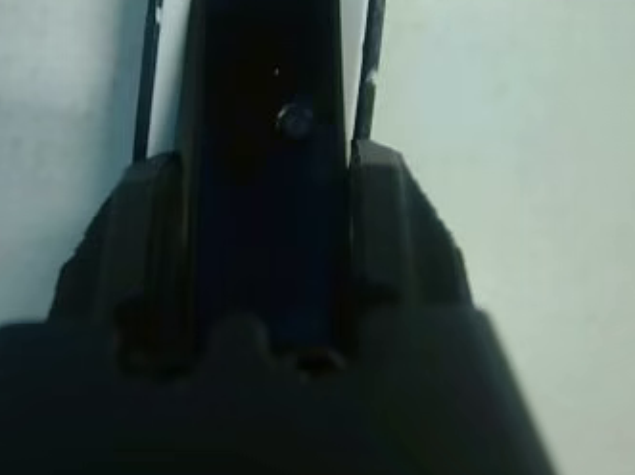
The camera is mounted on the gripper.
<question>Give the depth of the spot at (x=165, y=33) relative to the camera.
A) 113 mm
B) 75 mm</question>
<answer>A) 113 mm</answer>
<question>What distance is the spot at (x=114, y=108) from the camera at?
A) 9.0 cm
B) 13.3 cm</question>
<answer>B) 13.3 cm</answer>
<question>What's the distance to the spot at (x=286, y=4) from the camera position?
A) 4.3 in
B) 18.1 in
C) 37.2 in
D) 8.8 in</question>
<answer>A) 4.3 in</answer>
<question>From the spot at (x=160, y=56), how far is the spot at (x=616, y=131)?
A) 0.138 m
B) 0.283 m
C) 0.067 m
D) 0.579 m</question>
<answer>A) 0.138 m</answer>
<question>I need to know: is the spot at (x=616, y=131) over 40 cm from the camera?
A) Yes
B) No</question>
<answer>B) No</answer>
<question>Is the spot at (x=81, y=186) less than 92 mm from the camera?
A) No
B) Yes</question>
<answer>A) No</answer>
